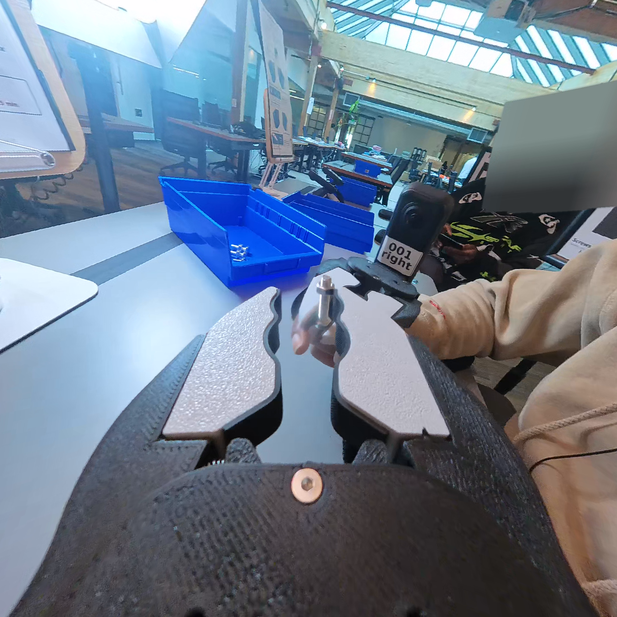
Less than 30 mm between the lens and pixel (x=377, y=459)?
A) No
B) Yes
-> A
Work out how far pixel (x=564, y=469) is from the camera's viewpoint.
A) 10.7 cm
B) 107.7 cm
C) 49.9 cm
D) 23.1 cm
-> D
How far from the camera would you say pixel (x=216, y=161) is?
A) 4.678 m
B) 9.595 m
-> A
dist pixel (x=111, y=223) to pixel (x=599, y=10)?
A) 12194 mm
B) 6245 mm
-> B
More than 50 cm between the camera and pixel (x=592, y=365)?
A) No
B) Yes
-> A
